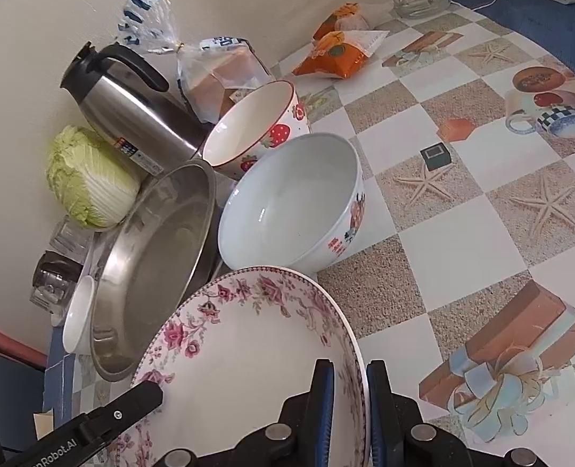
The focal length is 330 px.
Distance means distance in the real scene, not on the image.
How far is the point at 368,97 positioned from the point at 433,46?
4.27 inches

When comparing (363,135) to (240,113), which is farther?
(240,113)

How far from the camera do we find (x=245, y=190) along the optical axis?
259mm

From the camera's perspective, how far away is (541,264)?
0.142 m

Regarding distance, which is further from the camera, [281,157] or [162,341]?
[281,157]

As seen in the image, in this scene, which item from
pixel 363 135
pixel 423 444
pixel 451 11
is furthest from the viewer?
pixel 451 11

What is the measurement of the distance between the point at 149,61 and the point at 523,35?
1.584 feet

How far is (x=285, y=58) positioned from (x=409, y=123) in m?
0.351

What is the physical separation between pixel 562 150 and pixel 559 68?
11.6cm

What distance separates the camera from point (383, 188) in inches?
9.47

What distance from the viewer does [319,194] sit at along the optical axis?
0.810 ft

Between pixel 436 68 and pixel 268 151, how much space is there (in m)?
0.191

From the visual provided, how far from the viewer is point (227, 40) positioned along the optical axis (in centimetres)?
41.3

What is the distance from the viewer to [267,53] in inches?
20.59

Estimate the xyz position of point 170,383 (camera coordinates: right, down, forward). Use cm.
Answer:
(-8.2, 9.5, 19.1)

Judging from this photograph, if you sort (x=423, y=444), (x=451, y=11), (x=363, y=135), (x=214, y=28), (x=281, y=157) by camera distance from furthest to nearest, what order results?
(x=214, y=28) > (x=451, y=11) > (x=363, y=135) > (x=281, y=157) > (x=423, y=444)

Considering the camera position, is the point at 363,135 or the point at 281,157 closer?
the point at 281,157

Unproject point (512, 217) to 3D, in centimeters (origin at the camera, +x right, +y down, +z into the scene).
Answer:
(13.6, -1.4, 16.6)

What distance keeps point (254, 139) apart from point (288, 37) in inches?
10.98

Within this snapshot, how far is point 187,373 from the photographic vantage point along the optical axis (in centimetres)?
19.3

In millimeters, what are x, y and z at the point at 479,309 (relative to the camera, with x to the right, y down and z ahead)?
(105, 40, 154)

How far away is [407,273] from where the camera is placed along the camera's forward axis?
19.3 centimetres

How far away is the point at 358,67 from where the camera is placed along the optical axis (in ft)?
1.104
